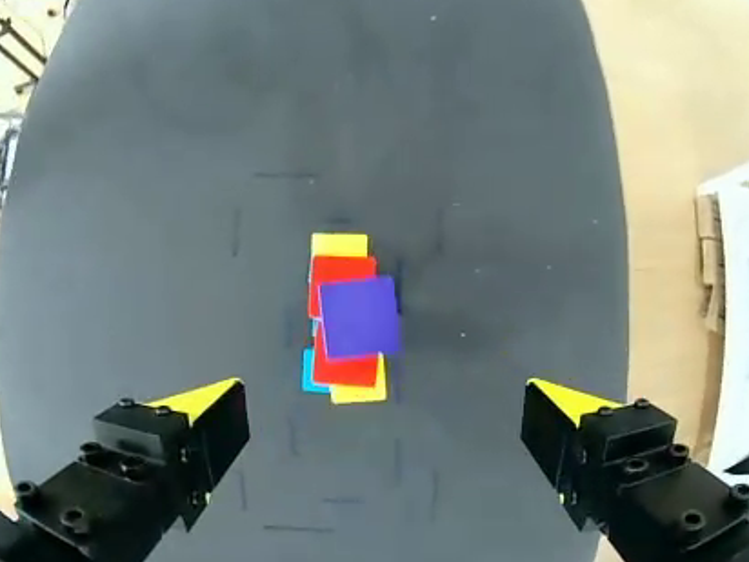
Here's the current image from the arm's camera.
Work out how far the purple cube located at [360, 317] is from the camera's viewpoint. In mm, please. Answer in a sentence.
The purple cube located at [360, 317] has a depth from the camera of 183 millimeters.

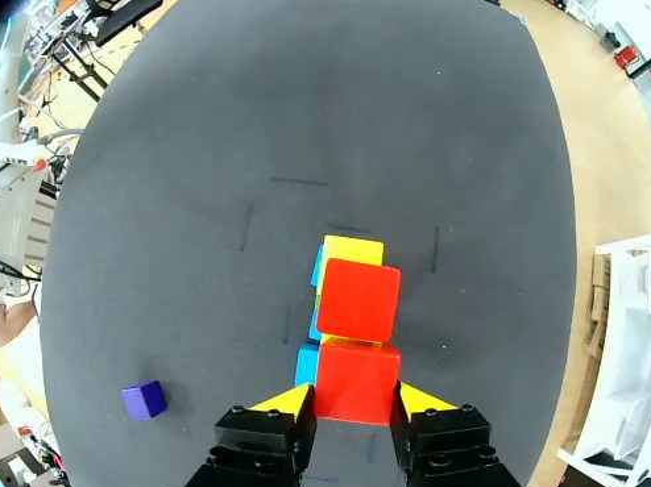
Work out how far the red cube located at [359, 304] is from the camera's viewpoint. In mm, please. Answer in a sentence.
The red cube located at [359, 304] has a depth from the camera of 107 millimeters.

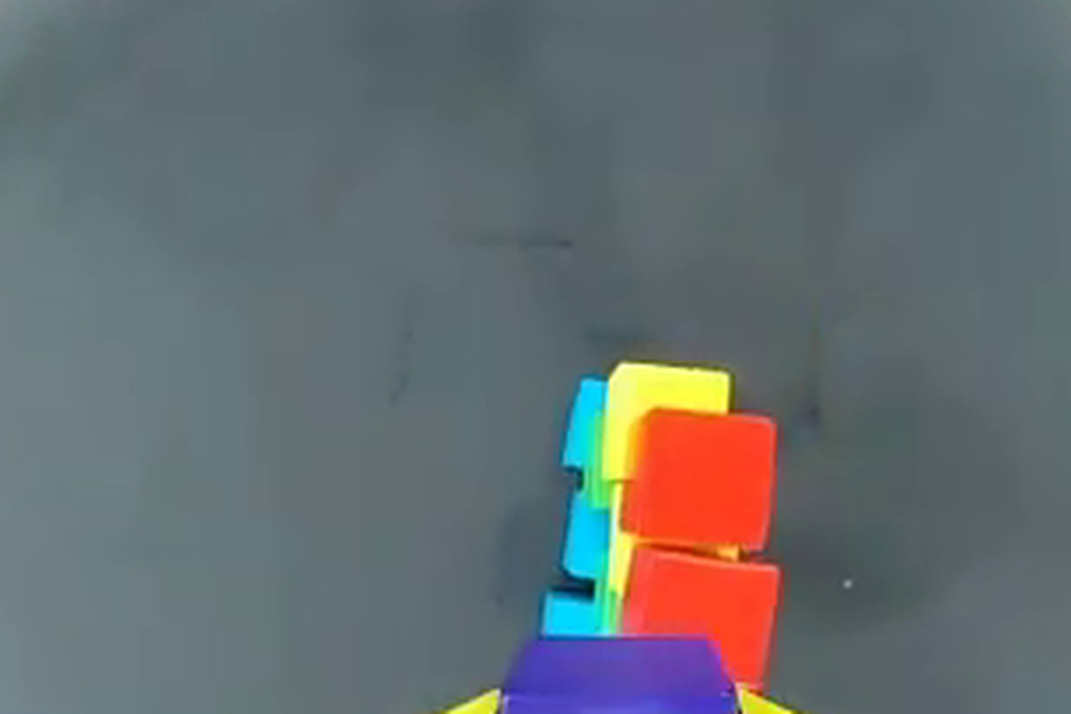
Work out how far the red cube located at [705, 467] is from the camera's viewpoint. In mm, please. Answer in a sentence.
The red cube located at [705, 467] has a depth from the camera of 165 millimeters.

